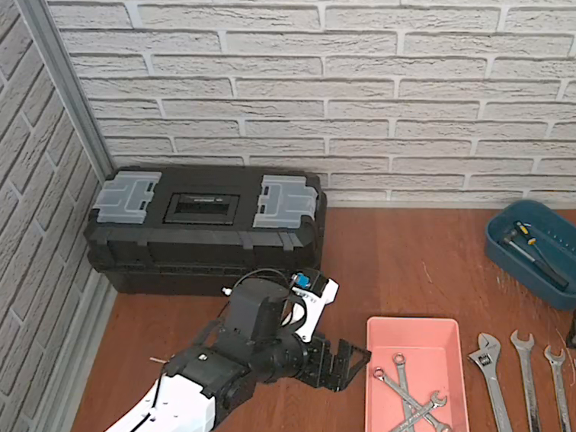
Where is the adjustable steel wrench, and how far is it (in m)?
(485, 357), 0.983 m
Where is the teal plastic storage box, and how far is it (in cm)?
(530, 242), 115.5 cm
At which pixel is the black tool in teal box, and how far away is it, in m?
(520, 235), 1.170 m
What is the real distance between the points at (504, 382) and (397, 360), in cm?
19.1
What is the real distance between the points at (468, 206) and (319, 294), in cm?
60.5
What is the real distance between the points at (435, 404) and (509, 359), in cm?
17.1
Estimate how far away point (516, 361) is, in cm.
98.7
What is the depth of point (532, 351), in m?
0.999
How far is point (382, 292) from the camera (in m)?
1.088
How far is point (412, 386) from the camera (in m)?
0.954
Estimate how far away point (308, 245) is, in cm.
94.6
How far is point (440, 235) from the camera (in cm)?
118.4
